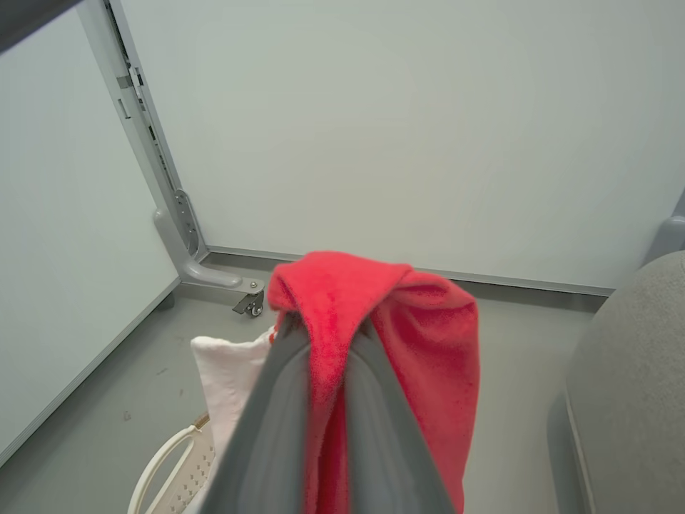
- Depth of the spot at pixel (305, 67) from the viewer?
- 58.1 cm
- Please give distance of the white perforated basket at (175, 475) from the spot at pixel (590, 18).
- 77.1 cm
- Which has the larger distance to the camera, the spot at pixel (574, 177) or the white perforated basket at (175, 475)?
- the spot at pixel (574, 177)
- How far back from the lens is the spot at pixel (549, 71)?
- 50.5 cm
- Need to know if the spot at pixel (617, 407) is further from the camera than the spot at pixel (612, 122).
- no
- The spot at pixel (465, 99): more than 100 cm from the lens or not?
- no
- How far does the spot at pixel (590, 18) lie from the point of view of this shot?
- 46.2 cm
